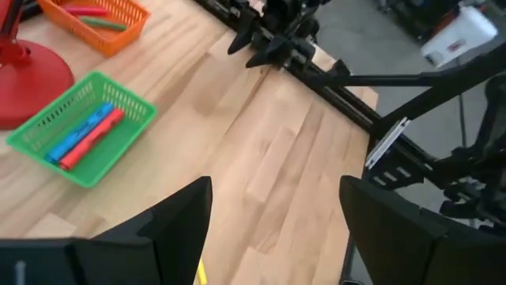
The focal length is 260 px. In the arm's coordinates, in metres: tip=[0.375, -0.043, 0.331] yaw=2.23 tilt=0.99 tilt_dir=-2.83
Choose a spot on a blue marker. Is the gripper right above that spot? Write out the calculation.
Blue marker: pixel (71, 141)
Where the gripper would land: (155, 268)
Gap right in the image ≈ -0.154 m
Gap up in the image ≈ 0.159 m
Image right, in the arm's axes = (cos(yaw), sin(yaw)) = (cos(2.23), sin(2.23)) = (-0.612, 0.790)
Image up, in the arm's axes = (-sin(yaw), cos(yaw)) = (-0.790, -0.612)
Move = gap right · image right + gap up · image up = -0.154 · (-0.612, 0.790) + 0.159 · (-0.790, -0.612) = (-0.031, -0.219) m
Target = tip + move = (0.375, -0.043) + (-0.031, -0.219) = (0.344, -0.262) m
Distance to move = √((-0.031)² + (-0.219)²) = 0.221 m
Lined up (within 0.02 m)? 0.221 ≥ 0.02, so no
